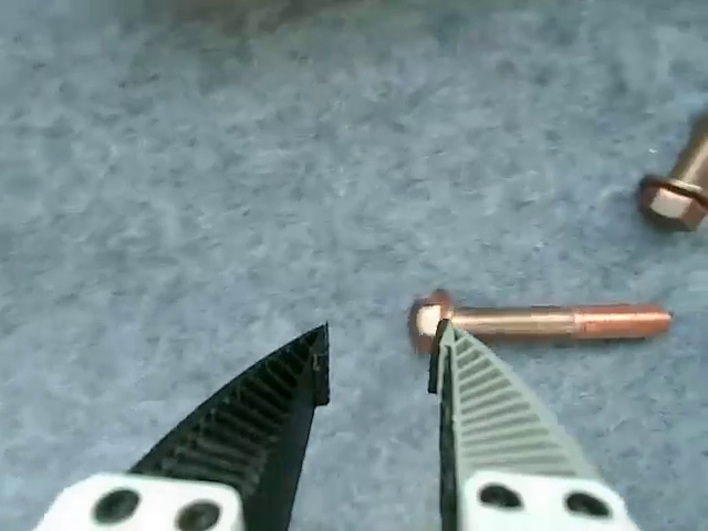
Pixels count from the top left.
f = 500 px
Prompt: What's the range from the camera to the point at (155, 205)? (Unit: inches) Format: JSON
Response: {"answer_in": 5.4}

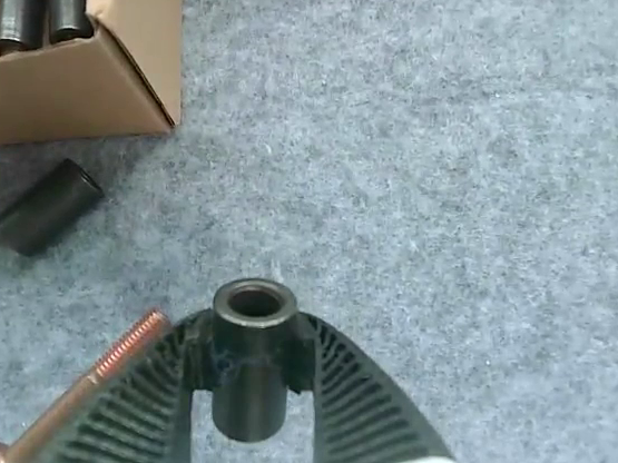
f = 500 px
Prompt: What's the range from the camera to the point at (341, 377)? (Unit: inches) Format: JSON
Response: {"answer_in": 3.9}

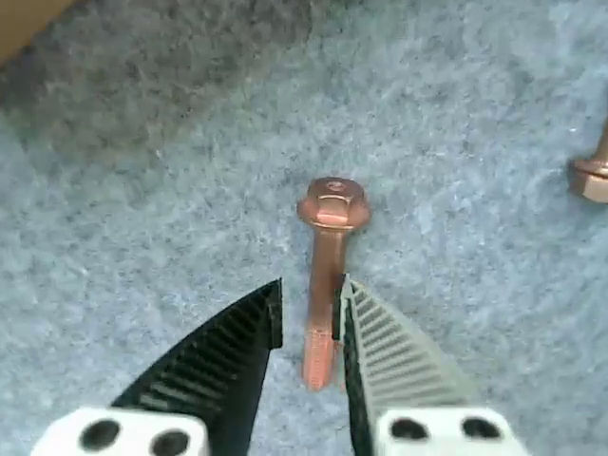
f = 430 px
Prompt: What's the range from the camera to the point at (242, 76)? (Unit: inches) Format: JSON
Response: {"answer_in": 4.3}

